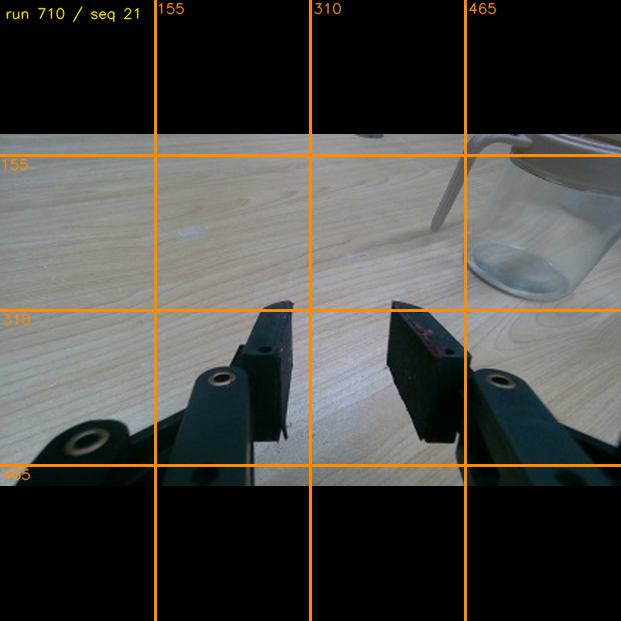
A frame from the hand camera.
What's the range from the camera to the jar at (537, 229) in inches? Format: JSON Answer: {"value_in": 7.5}
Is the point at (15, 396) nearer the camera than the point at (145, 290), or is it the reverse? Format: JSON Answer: {"value": "point at (15, 396)"}
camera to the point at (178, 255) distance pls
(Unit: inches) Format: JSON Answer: {"value_in": 8.6}
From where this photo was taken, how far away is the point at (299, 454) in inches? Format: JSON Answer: {"value_in": 5.1}
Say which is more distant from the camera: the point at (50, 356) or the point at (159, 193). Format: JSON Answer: {"value": "point at (159, 193)"}
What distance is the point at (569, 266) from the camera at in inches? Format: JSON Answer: {"value_in": 7.8}
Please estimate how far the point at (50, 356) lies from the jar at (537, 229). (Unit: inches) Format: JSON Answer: {"value_in": 10.8}
